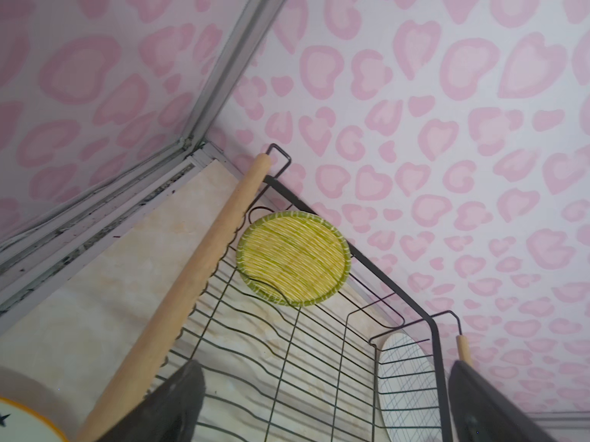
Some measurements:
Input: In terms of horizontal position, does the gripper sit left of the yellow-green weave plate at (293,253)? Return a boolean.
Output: false
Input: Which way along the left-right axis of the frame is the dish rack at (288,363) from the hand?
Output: left
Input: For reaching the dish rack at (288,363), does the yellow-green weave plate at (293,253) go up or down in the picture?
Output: down
